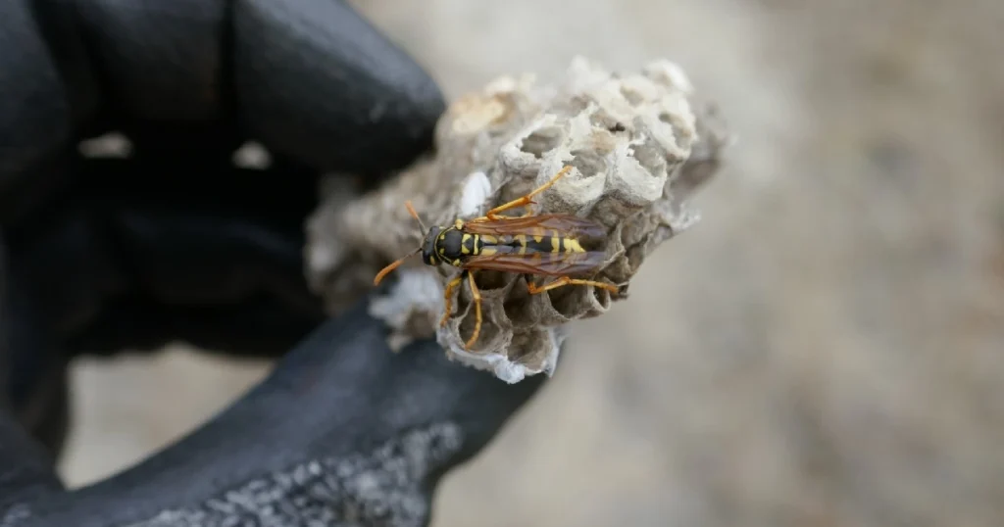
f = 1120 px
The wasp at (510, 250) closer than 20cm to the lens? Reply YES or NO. YES
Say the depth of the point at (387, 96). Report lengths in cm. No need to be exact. about 13cm
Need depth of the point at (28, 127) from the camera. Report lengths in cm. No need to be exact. about 13cm
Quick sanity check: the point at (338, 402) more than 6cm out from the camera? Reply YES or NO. YES
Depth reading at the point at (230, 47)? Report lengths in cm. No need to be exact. about 13cm
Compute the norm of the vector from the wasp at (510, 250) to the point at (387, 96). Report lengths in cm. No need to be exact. about 3cm
